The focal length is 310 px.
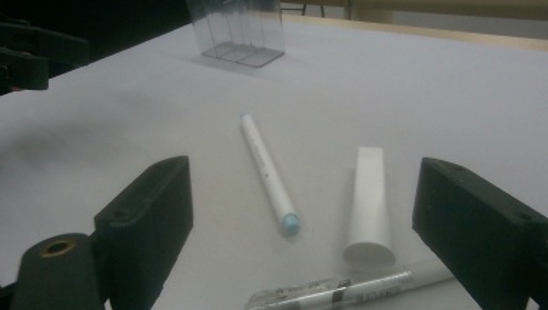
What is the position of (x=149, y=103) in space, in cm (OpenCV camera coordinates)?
(-14.8, -6.2, 37.0)

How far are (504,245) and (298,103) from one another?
27.4cm

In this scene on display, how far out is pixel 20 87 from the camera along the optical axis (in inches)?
8.41

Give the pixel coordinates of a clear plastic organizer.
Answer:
[233, 20]

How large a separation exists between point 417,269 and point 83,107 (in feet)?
1.302

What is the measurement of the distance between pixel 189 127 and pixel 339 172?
0.535 feet

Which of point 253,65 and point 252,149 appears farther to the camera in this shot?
point 253,65

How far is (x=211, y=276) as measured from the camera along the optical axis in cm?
18.4

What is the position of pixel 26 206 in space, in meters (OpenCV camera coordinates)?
(-0.202, 0.042, 0.252)

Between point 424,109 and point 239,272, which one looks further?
point 424,109

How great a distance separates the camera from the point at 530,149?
0.232m

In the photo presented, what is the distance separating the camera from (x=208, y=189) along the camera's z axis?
0.797 ft

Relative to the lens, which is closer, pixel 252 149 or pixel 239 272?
pixel 239 272

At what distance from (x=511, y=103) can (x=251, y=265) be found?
0.272m

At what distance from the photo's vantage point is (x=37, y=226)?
0.764ft

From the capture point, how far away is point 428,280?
163mm

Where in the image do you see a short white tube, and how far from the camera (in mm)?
(368, 205), 182 mm

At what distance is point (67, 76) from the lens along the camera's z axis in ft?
1.543

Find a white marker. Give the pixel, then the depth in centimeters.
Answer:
(268, 170), 23.4 centimeters

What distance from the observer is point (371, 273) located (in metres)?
0.168

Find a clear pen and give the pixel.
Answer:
[344,293]
